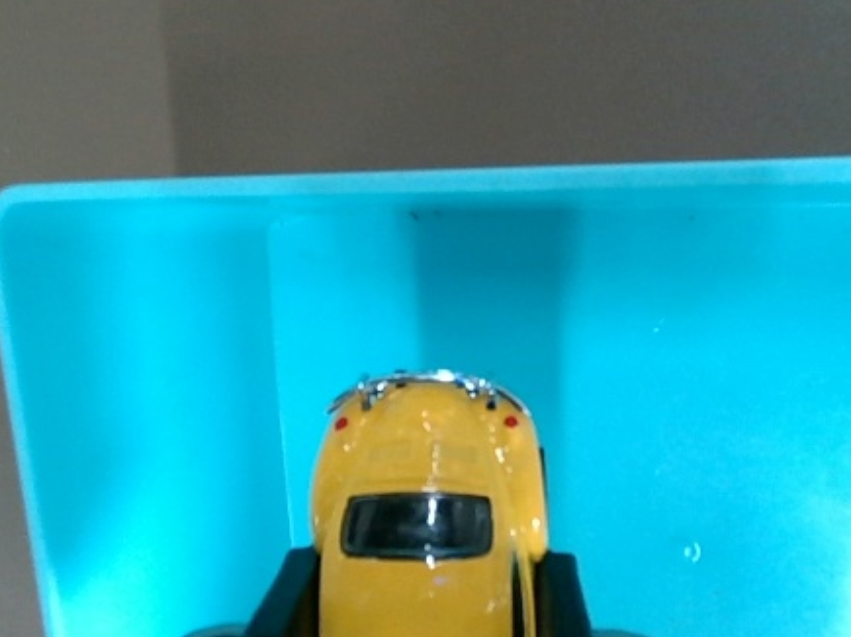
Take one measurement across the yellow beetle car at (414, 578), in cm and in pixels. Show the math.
True size ~ 3.8 cm
Edge pixels: (322, 580), (533, 577)
Apparent size = sqrt((533 - 322)**2 + (580 - 577)**2) = 211 px
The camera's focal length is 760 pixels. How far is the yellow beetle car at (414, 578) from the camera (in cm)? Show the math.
Distance = focal length * true size / apparent size = 760 * 3.8 / 211 = 13.7 cm
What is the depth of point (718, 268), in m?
0.220
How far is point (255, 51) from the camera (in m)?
0.259
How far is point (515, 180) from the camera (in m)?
0.151
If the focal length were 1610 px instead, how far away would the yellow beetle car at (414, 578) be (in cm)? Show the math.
Distance = focal length * true size / apparent size = 1610 * 3.8 / 211 = 29.0 cm
